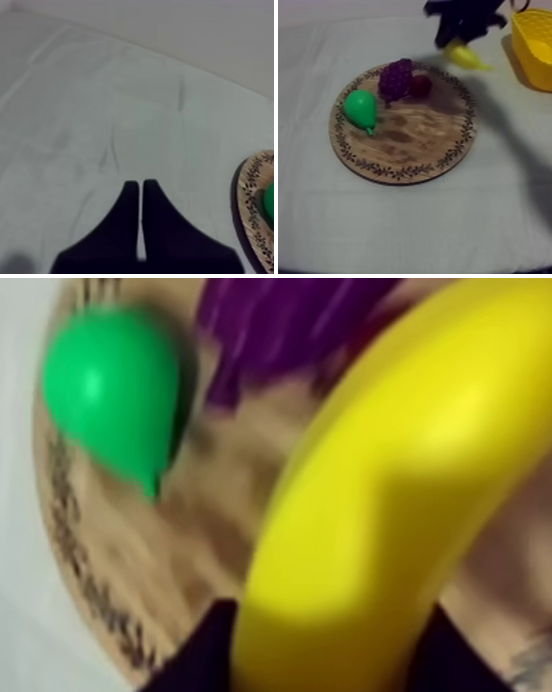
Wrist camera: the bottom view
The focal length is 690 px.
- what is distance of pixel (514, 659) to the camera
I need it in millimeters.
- around 264 millimeters
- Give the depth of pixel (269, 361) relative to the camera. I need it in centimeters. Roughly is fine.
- around 25 centimeters
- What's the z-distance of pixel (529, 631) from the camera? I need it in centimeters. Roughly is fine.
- around 26 centimeters
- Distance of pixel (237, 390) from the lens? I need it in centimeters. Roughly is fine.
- around 27 centimeters
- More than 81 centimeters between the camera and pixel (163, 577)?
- no
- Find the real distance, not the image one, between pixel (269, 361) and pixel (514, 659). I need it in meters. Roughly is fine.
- around 0.15 meters
